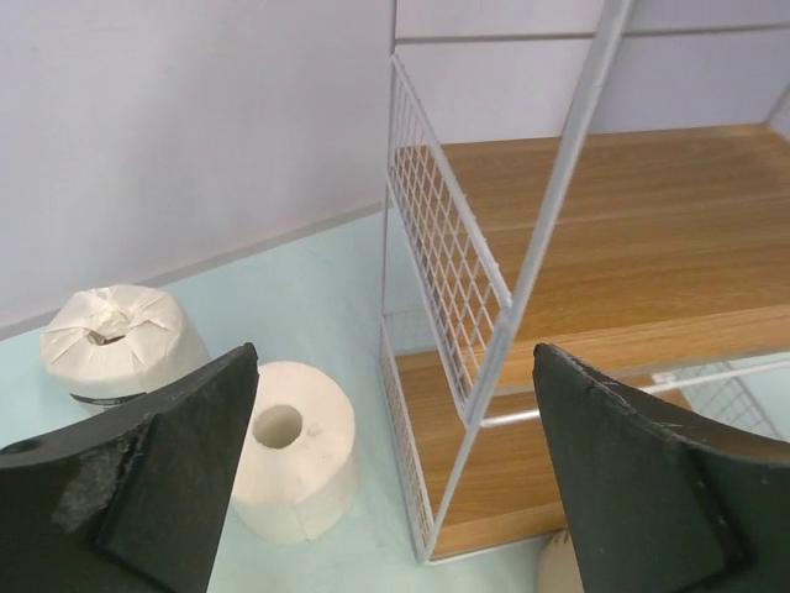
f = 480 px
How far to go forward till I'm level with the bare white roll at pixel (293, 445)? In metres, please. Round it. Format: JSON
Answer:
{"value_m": 0.05}
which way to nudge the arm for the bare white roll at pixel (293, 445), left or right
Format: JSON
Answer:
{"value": "left"}
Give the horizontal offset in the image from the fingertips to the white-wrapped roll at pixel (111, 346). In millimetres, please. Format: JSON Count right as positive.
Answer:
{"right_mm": -218}
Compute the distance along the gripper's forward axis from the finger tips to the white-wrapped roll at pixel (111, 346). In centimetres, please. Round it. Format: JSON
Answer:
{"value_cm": 13}
